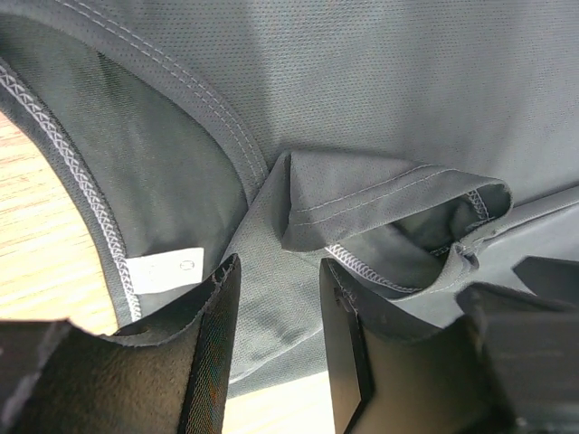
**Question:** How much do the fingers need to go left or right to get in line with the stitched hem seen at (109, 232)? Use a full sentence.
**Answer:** Compared with the fingertips, the stitched hem seen at (109, 232) sits off to the side by 0.068 metres left.

